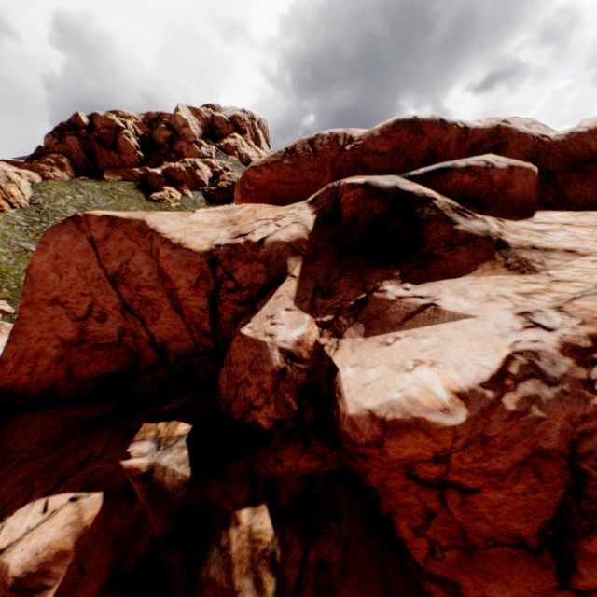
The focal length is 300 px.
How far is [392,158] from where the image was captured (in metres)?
19.8

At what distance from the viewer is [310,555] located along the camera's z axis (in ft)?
29.2

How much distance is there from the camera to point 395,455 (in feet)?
25.0

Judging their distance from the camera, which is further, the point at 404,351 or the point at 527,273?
the point at 527,273

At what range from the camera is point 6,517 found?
11539 mm

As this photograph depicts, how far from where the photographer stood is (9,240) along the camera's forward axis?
3653cm

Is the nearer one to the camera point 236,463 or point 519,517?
point 519,517

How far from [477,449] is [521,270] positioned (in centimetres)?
798

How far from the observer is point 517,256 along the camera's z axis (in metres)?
12.2

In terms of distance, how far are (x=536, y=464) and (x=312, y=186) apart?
2061 centimetres

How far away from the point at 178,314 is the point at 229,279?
4.02 metres

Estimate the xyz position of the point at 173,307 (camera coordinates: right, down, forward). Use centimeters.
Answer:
(-726, 51, 1727)

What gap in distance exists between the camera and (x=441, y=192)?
15805 millimetres

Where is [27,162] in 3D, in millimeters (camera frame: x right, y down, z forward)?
(-47206, -23644, 52000)

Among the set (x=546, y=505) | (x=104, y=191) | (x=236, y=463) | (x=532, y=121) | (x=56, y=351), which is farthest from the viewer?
(x=104, y=191)

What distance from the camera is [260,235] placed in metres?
16.1

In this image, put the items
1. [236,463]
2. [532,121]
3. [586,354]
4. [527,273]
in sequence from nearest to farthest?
[586,354], [236,463], [527,273], [532,121]

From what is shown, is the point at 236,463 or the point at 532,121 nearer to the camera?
the point at 236,463

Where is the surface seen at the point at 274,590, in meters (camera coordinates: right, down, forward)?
(-0.65, 8.02, 8.21)

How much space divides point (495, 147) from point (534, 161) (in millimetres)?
2428

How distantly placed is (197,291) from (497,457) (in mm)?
14479

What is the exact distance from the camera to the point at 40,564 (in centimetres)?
1013

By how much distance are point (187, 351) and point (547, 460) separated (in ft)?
54.4
